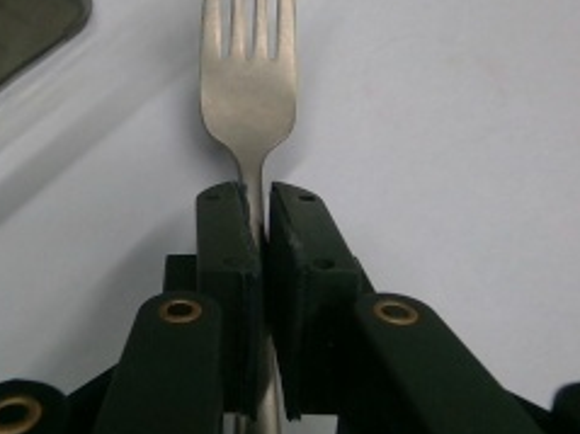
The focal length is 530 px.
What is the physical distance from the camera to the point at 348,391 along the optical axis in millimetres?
76

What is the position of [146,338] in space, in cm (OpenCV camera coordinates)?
(-1.7, 1.5, 6.3)

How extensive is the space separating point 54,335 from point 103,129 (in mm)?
53

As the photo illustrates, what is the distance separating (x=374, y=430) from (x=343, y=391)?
1.1 cm

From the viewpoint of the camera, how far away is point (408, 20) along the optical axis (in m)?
0.163

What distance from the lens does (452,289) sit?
0.418 feet

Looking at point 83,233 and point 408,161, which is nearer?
point 83,233

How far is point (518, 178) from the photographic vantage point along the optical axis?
144mm

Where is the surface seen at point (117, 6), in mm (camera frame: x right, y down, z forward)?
(-51, -62, 147)

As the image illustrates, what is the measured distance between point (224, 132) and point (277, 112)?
0.013 meters

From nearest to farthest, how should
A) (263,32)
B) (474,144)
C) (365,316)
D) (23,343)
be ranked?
(365,316)
(23,343)
(263,32)
(474,144)

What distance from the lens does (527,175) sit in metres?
0.145

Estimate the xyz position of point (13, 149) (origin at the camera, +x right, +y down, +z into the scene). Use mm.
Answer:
(-69, -17, 122)

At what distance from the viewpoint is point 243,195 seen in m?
0.098

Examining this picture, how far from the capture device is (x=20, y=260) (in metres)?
0.111

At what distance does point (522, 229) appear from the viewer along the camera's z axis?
13.8 centimetres

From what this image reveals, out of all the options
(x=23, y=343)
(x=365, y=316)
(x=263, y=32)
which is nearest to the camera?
(x=365, y=316)

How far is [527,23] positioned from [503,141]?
0.156ft

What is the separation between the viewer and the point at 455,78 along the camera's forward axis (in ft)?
0.510

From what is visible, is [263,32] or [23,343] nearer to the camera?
[23,343]

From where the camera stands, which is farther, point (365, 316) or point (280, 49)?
point (280, 49)

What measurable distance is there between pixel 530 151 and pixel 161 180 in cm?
9.7

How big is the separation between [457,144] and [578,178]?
0.031 m
